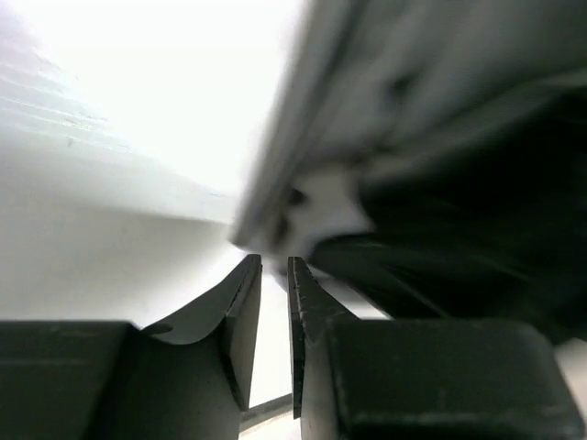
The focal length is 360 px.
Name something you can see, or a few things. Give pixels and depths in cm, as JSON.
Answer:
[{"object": "clothing", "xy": [477, 220], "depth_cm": 14.4}]

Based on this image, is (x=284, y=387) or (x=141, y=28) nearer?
(x=141, y=28)

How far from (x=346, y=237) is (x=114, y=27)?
0.131 metres

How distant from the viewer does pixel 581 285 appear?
0.414 feet

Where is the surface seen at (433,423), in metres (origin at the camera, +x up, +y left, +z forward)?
(-0.016, -0.012, 0.029)

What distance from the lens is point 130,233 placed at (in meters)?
0.146

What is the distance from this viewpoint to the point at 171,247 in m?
0.162

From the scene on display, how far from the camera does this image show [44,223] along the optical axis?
12.3 cm

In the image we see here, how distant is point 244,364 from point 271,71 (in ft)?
0.354

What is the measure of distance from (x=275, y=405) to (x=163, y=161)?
29.9 cm

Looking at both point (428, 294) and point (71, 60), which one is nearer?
point (71, 60)

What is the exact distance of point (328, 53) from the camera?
148 millimetres

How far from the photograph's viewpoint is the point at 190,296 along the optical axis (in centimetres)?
18.9

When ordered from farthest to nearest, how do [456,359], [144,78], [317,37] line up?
1. [317,37]
2. [144,78]
3. [456,359]

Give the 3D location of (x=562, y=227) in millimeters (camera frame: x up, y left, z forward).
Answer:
(-1, -97, 125)

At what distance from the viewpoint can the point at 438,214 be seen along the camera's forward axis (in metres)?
0.155

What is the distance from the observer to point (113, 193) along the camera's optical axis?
0.433 ft

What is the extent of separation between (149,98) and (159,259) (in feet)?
0.239
